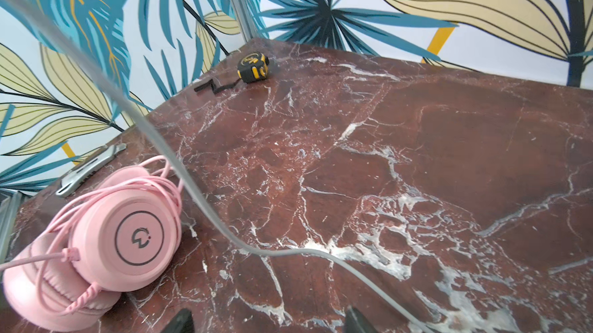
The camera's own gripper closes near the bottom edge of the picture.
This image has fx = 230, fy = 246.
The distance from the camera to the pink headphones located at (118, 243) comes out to 21.7 cm.
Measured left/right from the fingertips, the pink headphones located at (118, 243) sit 14.0 cm left.
